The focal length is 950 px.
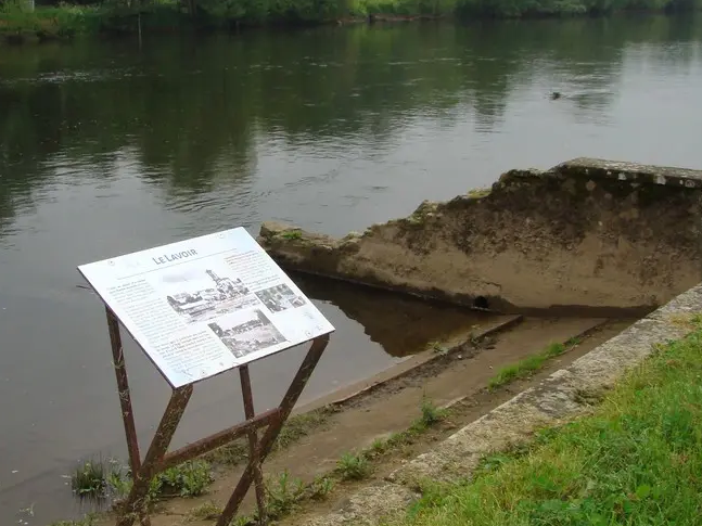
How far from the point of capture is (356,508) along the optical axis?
4906 millimetres

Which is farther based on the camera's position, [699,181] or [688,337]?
[699,181]

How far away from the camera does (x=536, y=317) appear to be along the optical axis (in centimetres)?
1145

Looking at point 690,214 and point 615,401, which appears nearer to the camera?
point 615,401

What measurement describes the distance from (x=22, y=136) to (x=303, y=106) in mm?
9281

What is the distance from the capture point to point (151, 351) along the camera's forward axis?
3996 millimetres

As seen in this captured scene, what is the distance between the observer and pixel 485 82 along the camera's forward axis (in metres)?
37.0

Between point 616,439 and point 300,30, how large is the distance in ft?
206

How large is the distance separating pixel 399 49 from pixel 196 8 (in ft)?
66.5

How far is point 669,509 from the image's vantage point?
4.39 m

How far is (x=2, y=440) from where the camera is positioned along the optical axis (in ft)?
29.1

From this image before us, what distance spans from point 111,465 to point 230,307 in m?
4.44

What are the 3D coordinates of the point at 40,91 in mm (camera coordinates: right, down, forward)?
(-11026, -6105, 33243)

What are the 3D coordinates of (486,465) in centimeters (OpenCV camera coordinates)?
(72, 108, 515)

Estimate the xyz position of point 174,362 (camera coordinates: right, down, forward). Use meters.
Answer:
(-0.75, 0.43, 4.03)

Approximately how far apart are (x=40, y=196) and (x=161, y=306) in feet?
50.9

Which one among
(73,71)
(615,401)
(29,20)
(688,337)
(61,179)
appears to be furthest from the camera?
(29,20)

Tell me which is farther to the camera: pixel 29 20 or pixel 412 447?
pixel 29 20

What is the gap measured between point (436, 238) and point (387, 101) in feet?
66.0

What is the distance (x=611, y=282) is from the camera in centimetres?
1096

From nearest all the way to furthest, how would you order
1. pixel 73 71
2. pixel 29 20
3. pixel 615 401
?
pixel 615 401 < pixel 73 71 < pixel 29 20

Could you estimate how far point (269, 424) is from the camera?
15.6ft

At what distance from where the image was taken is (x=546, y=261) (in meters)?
11.3
